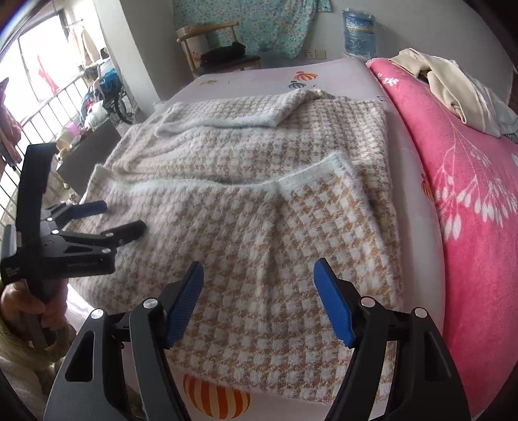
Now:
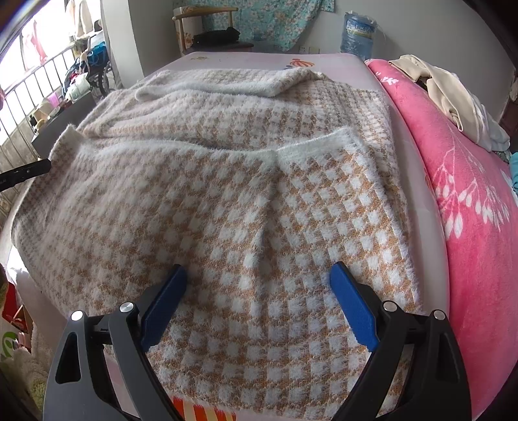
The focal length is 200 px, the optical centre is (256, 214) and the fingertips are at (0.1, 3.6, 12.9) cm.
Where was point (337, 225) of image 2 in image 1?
[329, 240]
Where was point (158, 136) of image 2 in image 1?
[181, 174]
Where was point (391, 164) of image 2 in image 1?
[382, 178]
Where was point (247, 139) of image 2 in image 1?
[253, 173]
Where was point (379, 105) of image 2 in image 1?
[376, 115]
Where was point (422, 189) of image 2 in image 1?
[416, 197]
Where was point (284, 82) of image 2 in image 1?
[283, 110]
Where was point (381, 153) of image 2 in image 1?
[372, 169]
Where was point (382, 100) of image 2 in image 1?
[379, 110]
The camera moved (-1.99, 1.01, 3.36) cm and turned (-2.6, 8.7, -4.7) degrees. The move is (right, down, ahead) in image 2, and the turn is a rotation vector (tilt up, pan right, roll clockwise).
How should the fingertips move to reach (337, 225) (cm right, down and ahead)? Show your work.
In image 1: (329, 240)
Lens distortion: small
Corrected for the turn = (329, 240) rotated by (2.6, -8.7, 4.7) degrees = (294, 234)
Parallax in x = 294 - 337 = -43 px
Pixels from centre = 294 - 256 = 38 px
Depth = (focal length * move right - pixels from centre * move ahead) / parallax = (200 * (-1.99) - 38 * 3.36) / (-43) = (-398 - 127.68) / (-43) = -525.68 / (-43) = 12.2 cm
Right of the camera ≈ 5.3 cm
Down from the camera ≈ 0.7 cm
Offset = (right, down, depth) - fingertips = (5.3, 0.7, 12.2) - (0.1, 3.6, 12.9) = (5.2, -2.9, -0.7) cm
Between the fingers? no
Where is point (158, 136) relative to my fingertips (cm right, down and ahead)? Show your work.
In image 1: (181, 174)
Lens distortion: too large to triangulate
Depth ≈ 15.5 cm
Right of the camera ≈ -8.9 cm
Down from the camera ≈ -7.1 cm
Offset = (right, down, depth) - fingertips = (-8.9, -7.1, 15.5) - (0.1, 3.6, 12.9) = (-9.0, -10.7, 2.6) cm
Between the fingers? no
